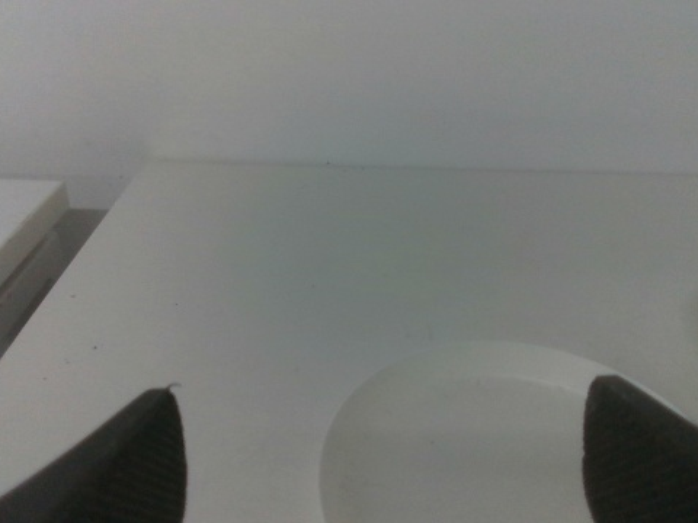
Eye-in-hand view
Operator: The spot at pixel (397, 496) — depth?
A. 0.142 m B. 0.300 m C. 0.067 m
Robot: B
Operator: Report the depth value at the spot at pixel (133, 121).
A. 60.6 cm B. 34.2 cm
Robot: A
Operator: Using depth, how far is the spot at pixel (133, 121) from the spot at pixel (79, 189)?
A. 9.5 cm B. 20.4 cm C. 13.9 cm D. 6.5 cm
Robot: A
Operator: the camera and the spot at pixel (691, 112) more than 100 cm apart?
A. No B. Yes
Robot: A
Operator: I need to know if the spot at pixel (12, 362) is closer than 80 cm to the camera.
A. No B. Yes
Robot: B
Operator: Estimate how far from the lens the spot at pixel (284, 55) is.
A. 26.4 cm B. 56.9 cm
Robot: B
